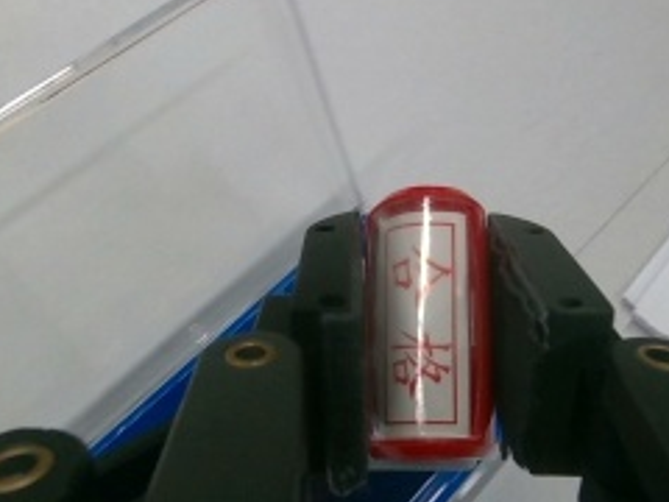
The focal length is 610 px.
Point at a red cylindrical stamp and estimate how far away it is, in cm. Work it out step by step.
Location: (425, 224)
Edges: (425, 187), (432, 461)
Size in pixels = sqrt((432 - 425)^2 + (461 - 187)^2) = 274 px
True size ≈ 4.8 cm
Depth = focal length * true size / size in pixels = 610 * 4.8 / 274 = 10.7 cm
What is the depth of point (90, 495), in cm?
6.4
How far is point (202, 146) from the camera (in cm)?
22.9
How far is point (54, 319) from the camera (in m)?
0.199
